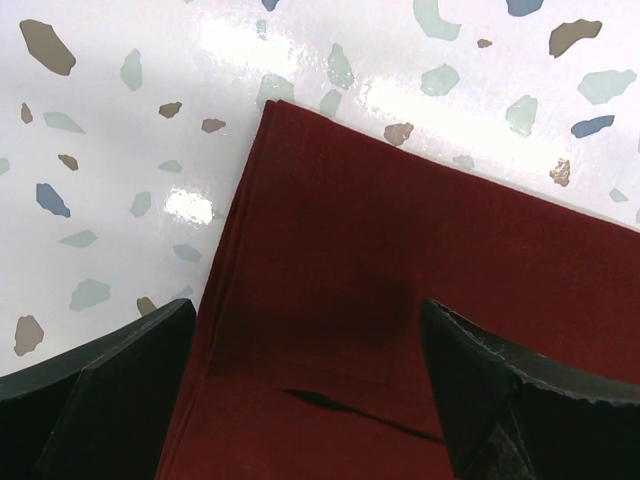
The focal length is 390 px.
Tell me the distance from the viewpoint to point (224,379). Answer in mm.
171 mm
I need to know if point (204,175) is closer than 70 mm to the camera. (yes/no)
No
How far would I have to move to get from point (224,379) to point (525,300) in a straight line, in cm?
13.4 cm
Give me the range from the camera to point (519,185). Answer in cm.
15.3 cm
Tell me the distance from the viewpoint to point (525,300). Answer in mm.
163 mm
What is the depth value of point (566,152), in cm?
15.0 cm
